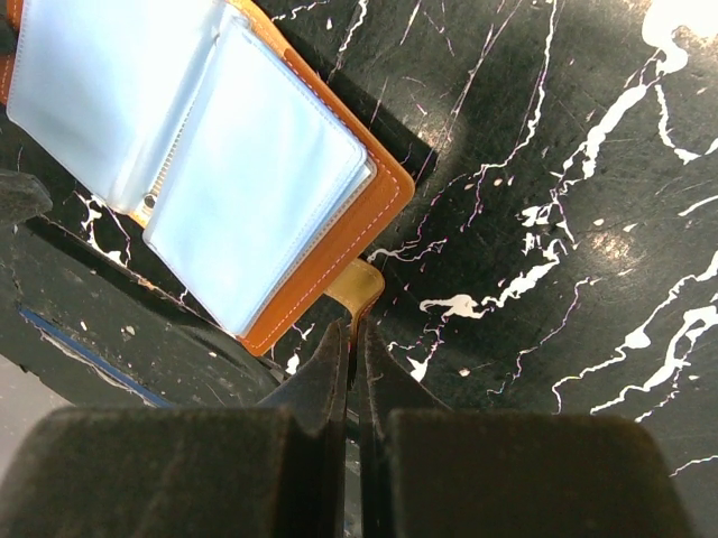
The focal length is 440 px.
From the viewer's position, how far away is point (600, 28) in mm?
109

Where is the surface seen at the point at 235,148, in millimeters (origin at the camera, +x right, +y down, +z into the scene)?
(-40, -40, 140)

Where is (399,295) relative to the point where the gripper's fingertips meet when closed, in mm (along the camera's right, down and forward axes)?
(17, -12, 16)

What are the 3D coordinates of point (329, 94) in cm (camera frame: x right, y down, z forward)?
(-0.9, -5.4, 13.3)

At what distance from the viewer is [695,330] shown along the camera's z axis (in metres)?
0.135

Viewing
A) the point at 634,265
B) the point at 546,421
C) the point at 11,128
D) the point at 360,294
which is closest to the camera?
the point at 546,421

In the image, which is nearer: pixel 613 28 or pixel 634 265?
pixel 613 28

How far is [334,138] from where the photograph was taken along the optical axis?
123 millimetres

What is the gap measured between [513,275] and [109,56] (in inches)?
6.10

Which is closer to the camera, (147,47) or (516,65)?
(516,65)

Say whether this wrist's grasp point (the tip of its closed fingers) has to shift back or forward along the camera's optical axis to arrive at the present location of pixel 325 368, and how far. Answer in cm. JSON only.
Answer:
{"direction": "back", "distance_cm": 4.9}

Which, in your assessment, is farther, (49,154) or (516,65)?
(49,154)

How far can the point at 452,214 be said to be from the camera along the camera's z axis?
0.144 metres

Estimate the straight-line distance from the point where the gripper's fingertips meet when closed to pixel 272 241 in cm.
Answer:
4.1

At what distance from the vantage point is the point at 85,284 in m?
0.234

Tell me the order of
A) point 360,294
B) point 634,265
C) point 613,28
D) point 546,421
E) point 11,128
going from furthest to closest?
point 11,128 > point 360,294 > point 634,265 > point 613,28 > point 546,421

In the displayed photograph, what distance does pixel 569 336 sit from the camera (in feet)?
0.491

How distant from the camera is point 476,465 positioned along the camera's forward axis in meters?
0.030

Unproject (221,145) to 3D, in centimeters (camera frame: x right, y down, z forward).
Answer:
(-4.5, -4.2, 14.2)

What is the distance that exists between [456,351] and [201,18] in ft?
0.464

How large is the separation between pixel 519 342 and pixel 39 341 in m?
0.276

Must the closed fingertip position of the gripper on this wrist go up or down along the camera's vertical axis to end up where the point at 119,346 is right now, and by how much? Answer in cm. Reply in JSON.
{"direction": "down", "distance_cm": 2.2}

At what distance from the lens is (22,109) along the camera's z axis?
171mm

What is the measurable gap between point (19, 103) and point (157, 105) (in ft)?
0.225

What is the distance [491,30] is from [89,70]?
13.5 cm

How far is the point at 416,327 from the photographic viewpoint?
0.555ft
